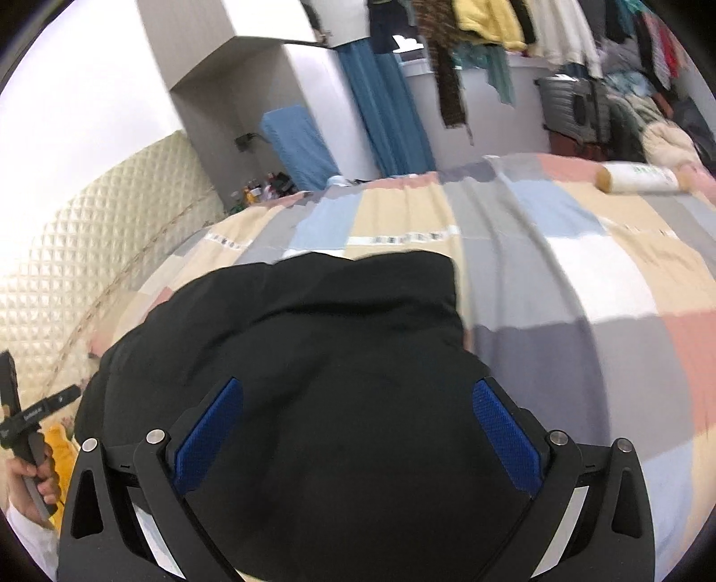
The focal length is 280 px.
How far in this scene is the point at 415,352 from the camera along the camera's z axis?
0.634ft

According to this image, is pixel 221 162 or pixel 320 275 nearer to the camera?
pixel 320 275

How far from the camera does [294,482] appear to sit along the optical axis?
0.413 ft

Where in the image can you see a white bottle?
(639, 178)

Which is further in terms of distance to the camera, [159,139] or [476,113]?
[476,113]

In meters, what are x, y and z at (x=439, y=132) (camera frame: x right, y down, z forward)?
(0.615, -1.216, 1.689)

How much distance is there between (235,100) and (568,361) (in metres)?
1.653

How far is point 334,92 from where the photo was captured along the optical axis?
1.298 meters

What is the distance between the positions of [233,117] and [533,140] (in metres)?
2.031

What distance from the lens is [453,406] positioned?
6.01 inches

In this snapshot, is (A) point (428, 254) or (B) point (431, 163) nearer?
(A) point (428, 254)

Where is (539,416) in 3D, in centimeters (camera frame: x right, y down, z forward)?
(17.1, 10.9, 19.6)

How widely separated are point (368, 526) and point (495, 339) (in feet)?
0.794

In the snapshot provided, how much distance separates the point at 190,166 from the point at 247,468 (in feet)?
3.966

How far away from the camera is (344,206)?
68.5 centimetres

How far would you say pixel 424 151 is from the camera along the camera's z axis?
69.43 inches

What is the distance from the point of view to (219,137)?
3.542 ft

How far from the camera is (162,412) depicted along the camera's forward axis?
0.154 metres
